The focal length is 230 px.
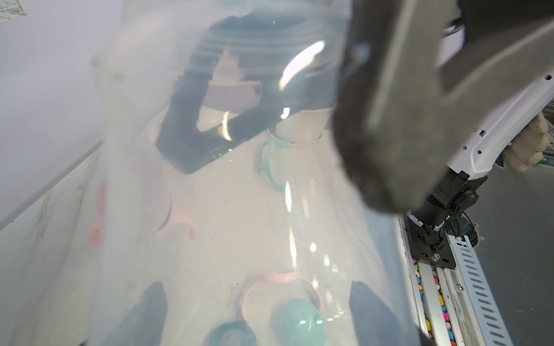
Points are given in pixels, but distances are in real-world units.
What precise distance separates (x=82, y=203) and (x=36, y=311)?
0.18 meters

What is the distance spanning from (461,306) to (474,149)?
247 millimetres

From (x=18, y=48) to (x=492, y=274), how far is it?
0.93 meters

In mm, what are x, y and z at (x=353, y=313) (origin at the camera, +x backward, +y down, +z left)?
(-372, 193, -112)

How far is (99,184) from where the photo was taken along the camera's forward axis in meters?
0.48

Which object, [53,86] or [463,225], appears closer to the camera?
[53,86]

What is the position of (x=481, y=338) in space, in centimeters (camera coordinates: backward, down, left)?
(-39.8, 23.3, -30.8)

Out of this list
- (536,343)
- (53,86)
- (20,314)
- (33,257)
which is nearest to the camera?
(20,314)

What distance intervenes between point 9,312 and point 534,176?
3.719ft

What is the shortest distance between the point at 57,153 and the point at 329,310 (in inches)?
25.42

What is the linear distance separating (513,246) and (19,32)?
3.283 ft

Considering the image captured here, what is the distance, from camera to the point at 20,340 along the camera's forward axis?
30.2 centimetres

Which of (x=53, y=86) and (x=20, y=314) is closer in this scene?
(x=20, y=314)

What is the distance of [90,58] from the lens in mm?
501

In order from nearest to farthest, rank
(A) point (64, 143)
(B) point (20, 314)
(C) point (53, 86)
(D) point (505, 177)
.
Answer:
(B) point (20, 314) < (C) point (53, 86) < (A) point (64, 143) < (D) point (505, 177)

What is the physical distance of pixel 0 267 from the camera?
13.84 inches

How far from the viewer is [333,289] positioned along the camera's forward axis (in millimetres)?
239

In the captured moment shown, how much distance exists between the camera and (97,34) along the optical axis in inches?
19.77

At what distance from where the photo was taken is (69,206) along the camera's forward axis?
43.5 cm

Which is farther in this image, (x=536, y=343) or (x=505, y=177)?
(x=505, y=177)

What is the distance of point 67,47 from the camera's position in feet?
1.47

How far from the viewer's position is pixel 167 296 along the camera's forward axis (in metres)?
0.26

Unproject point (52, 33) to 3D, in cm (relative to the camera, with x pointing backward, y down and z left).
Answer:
(-41.3, -25.5, 43.8)
